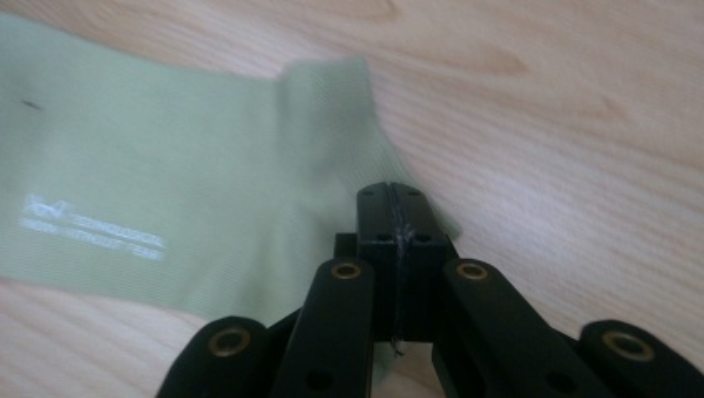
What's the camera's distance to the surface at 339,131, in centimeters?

12.3

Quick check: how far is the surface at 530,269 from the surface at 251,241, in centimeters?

8.9

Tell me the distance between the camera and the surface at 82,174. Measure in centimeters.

11.8

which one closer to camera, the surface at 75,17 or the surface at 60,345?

surface at 60,345

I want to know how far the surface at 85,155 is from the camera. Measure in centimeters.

11.9

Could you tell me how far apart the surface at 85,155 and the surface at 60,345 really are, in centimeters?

6.0

